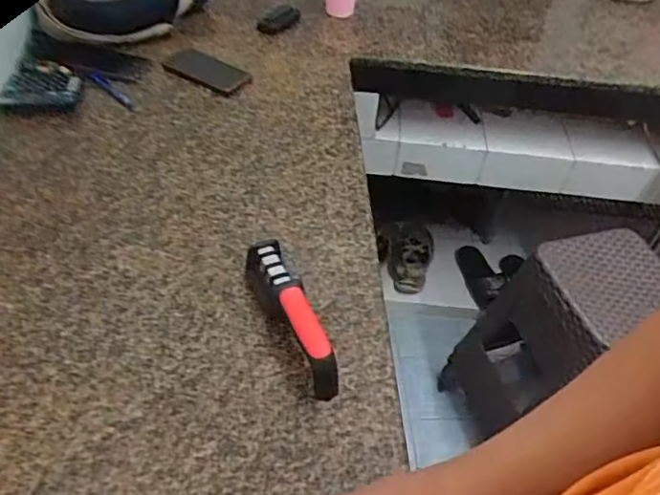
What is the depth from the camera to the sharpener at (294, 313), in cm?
69.4
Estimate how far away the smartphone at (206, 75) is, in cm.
111.4
